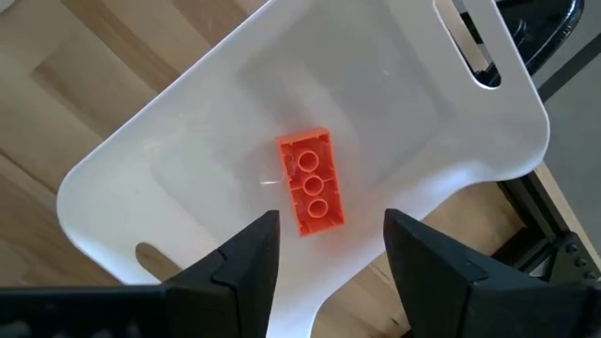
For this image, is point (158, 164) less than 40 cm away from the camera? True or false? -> true
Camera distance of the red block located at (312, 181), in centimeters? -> 19 cm
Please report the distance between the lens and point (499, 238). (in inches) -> 11 in
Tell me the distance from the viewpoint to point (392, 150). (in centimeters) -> 22 cm
